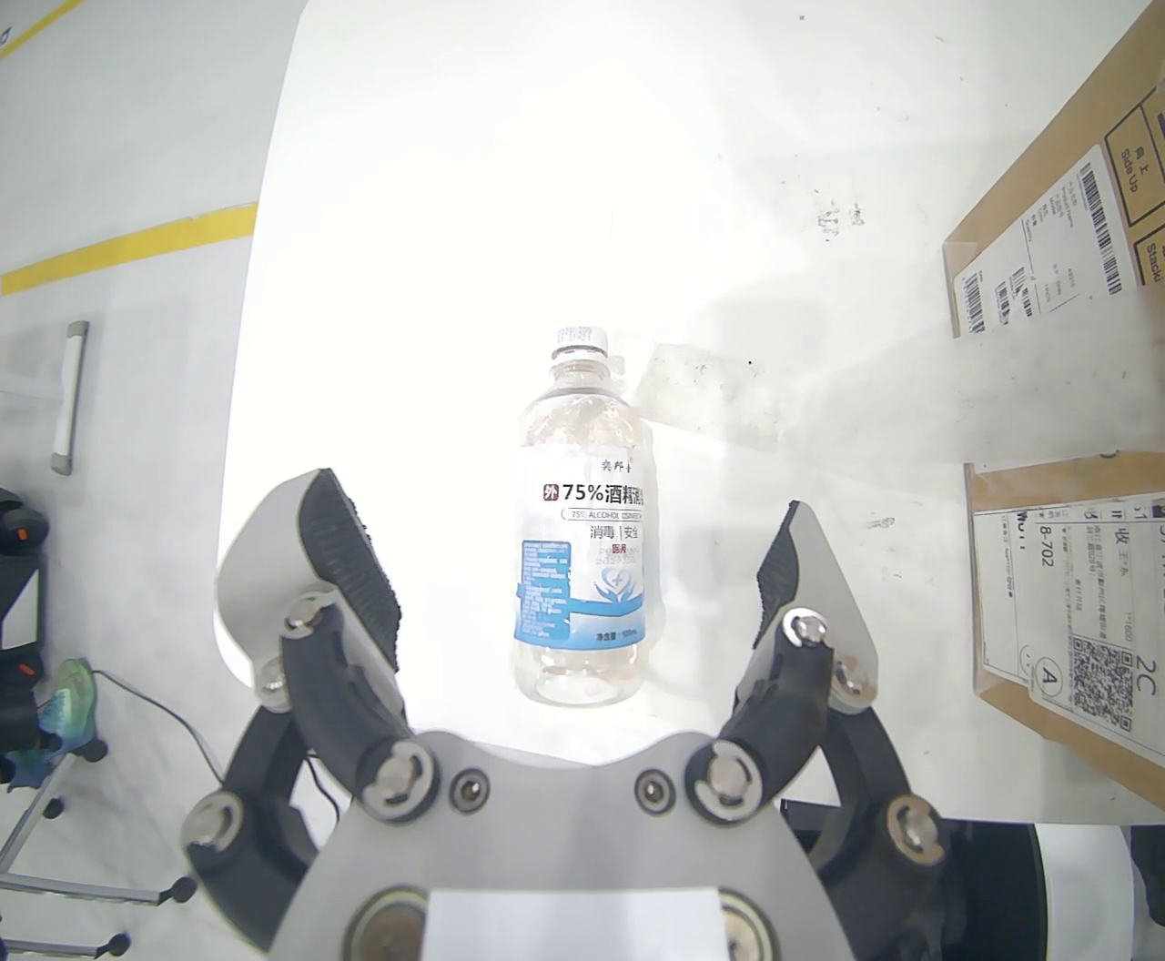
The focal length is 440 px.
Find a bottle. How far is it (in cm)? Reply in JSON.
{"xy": [580, 625], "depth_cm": 18.4}
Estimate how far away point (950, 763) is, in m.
0.20
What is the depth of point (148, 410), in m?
1.14
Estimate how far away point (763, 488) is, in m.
0.23
